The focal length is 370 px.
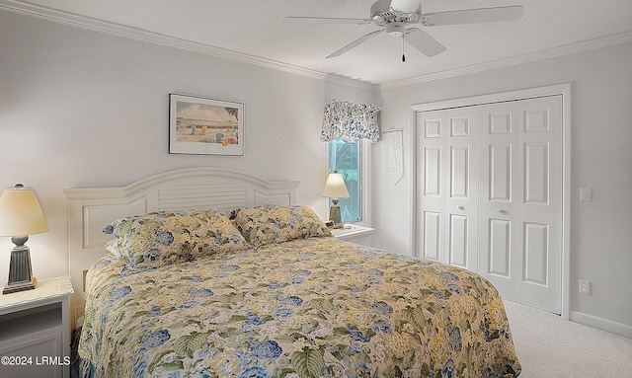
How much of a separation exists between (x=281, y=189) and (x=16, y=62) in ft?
7.32

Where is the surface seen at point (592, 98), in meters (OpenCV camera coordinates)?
(2.32, -0.76, 3.07)

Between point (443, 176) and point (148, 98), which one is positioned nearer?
point (148, 98)

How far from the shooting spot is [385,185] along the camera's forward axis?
4.67 meters

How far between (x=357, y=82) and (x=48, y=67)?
3099 millimetres

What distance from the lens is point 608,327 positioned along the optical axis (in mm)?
3010

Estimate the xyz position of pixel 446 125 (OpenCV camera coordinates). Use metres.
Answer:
(1.46, -0.71, 4.09)

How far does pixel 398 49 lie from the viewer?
322cm

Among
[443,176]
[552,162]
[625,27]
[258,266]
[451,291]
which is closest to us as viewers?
[451,291]

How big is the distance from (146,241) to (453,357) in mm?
1877

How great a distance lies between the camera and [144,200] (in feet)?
9.33

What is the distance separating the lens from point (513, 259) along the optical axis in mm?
3633

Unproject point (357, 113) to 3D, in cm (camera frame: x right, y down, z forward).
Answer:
(50, -90, 438)

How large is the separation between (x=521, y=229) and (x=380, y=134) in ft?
6.40

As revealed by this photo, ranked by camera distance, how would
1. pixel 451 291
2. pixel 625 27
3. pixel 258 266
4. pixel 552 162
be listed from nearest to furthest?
pixel 451 291 → pixel 258 266 → pixel 625 27 → pixel 552 162

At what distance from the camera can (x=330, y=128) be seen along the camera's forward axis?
13.5ft

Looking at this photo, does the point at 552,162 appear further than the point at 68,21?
Yes

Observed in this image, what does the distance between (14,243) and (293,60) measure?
8.63ft

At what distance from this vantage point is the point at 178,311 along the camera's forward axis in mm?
1583

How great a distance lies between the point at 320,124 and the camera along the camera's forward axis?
4.12m

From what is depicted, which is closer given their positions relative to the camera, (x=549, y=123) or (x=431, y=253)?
(x=549, y=123)

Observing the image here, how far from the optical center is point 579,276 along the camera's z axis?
3186 mm

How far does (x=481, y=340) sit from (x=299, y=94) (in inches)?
113
